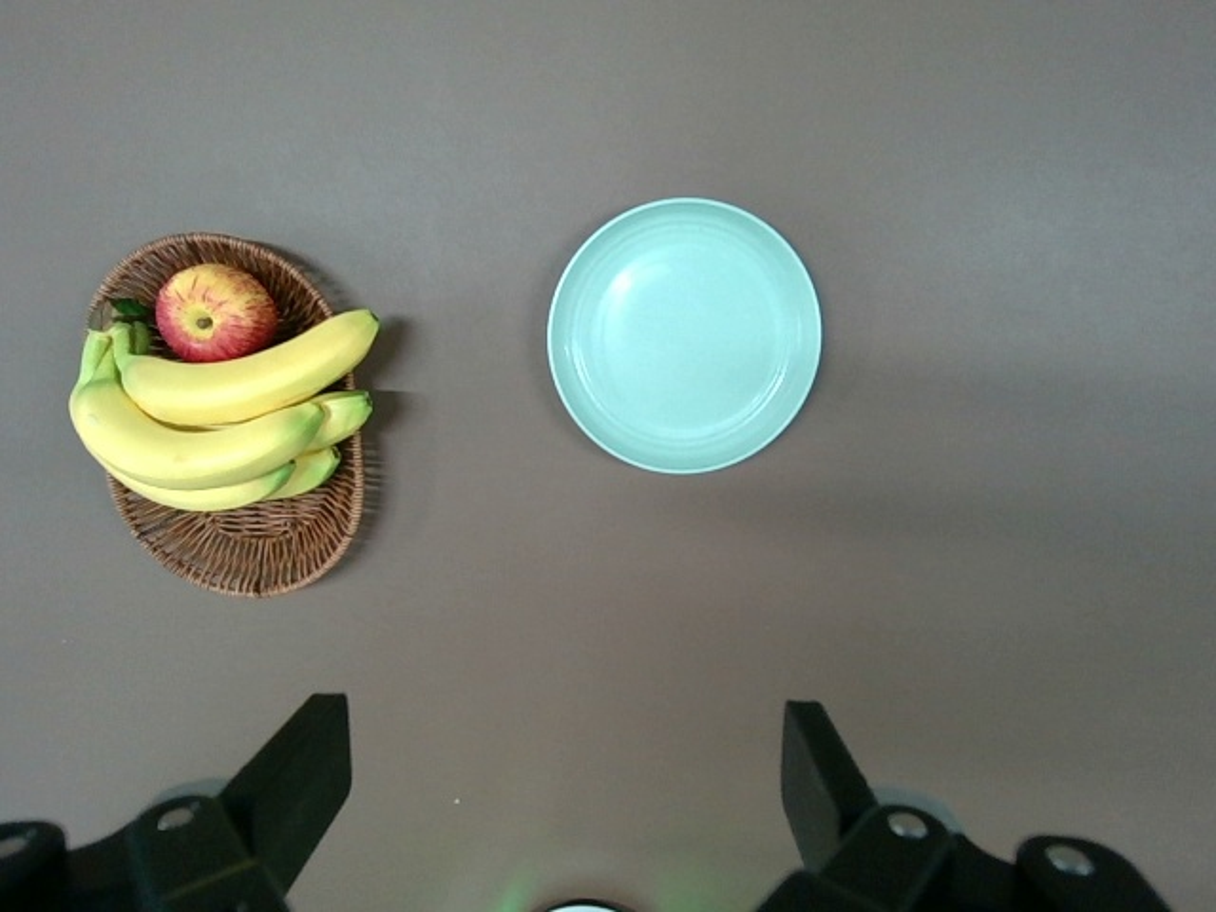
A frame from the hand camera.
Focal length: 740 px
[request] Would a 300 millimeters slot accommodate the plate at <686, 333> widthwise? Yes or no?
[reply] Yes
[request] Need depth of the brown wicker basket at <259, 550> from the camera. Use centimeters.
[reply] It's about 60.1 centimeters away.
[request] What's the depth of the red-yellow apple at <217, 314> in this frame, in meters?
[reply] Maybe 0.499 meters.
